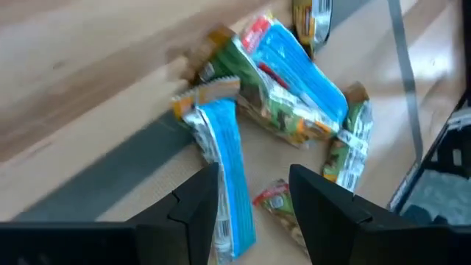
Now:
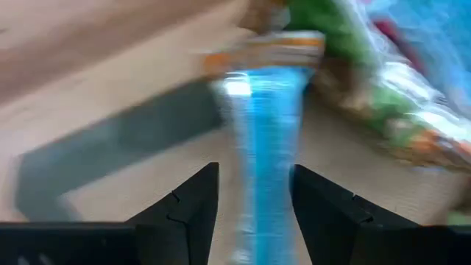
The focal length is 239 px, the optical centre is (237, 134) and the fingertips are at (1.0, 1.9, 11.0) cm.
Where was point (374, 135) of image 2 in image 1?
[275, 130]
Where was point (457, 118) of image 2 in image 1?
[309, 110]
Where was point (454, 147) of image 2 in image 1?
[313, 124]
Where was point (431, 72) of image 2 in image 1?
[290, 88]
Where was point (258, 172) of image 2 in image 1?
[227, 171]
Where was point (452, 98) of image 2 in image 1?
[303, 99]
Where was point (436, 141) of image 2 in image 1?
[304, 123]
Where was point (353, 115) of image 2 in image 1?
[263, 121]
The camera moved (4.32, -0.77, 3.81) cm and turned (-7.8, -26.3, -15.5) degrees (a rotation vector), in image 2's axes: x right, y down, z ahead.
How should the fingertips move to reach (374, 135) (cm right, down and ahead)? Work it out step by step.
Match in image 1: (275, 130)
Lens distortion: small
Corrected for the turn = (275, 130) rotated by (7.8, 26.3, 15.5) degrees = (411, 123)
Parallax in x = 411 - 374 = 37 px
Pixels from centre = 411 - 237 = 174 px
Depth = (focal length * move right - pixels from centre * move ahead) / parallax = (239 * 4.32 - 174 * 3.81) / 37 = (1032.48 - 662.94) / 37 = 369.54 / 37 = 10.0 cm
Right of the camera = (x - centre x) * depth / focal length = (374 - 237) * 10.0 / 239 = 5.7 cm
Down from the camera = (y - centre y) * depth / focal length = (135 - 134) * 10.0 / 239 = 0.0 cm
Offset = (right, down, depth) - fingertips = (5.7, 0.0, 10.0) - (1.0, 1.9, 11.0) = (4.7, -1.9, -1.0) cm
Would the fingertips close on that exact spot? no
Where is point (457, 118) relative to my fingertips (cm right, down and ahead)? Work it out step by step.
Match in image 1: (309, 110)
Lens distortion: small, but the shift is too small to rely on once the turn is undone
Estimated depth ≈ 9.0 cm
Right of the camera = (x - centre x) * depth / focal length = (457 - 237) * 9.0 / 239 = 8.3 cm
Down from the camera = (y - centre y) * depth / focal length = (118 - 134) * 9.0 / 239 = -0.6 cm
Offset = (right, down, depth) - fingertips = (8.3, -0.6, 9.0) - (1.0, 1.9, 11.0) = (7.3, -2.5, -2.0) cm
Would the fingertips close on that exact spot? no
